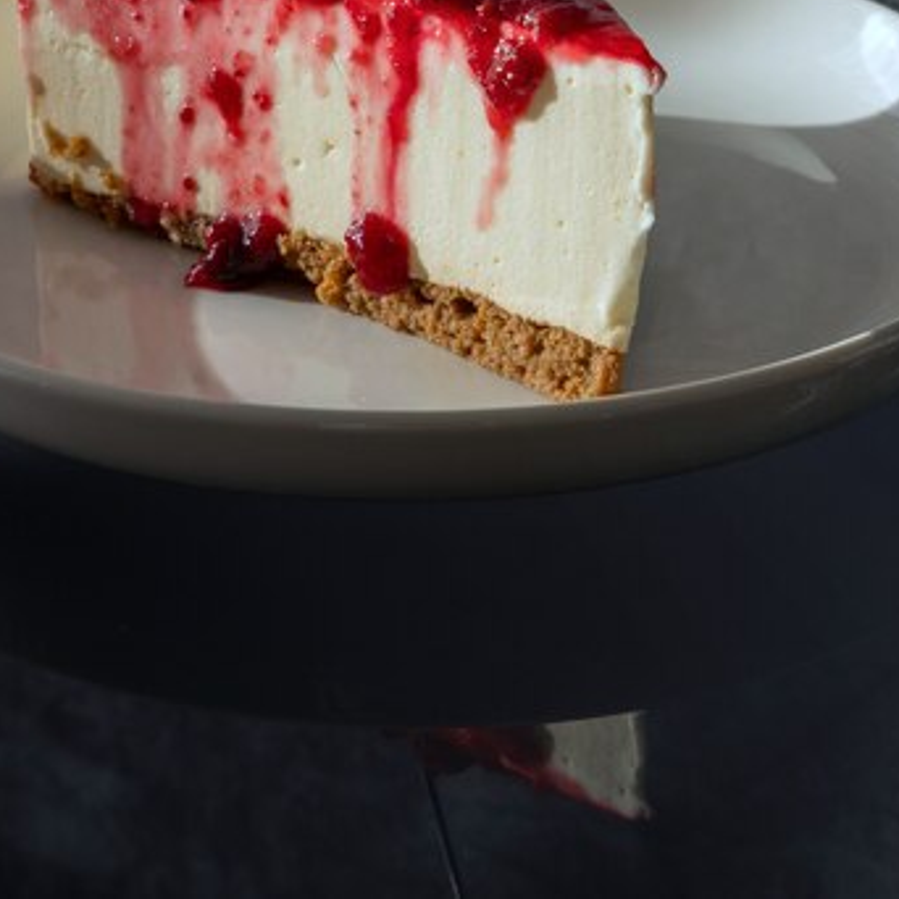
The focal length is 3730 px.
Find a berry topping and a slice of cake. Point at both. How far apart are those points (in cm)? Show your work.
Berry topping: pixel (237, 251), depth ≈ 60.6 cm
Slice of cake: pixel (343, 77), depth ≈ 59.7 cm
Difference in the image plane ≈ 3.3 cm
Depth difference = 60.6 - 59.7 = 0.9 cm
Straight-line distance = √(difference in the image plane² + depth difference²) = √(3.3² + 0.9²) = 3.4 cm
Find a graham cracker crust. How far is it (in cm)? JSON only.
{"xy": [403, 308], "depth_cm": 59.5}
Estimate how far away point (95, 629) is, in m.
0.521
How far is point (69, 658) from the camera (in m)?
0.515
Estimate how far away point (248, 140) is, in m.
0.613
